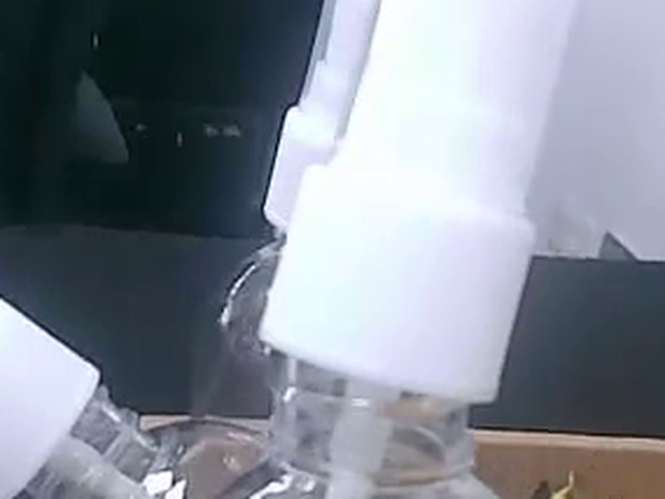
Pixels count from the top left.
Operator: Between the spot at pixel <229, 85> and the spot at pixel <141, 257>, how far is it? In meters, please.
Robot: 1.27 m
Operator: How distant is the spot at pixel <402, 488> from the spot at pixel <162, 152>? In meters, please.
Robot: 1.61 m
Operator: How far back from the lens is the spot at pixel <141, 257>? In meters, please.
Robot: 0.42 m
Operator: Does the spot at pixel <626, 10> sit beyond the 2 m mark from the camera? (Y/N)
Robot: N
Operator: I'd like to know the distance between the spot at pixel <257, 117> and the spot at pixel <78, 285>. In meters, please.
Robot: 1.30 m
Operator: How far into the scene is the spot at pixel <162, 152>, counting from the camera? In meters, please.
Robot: 1.68 m
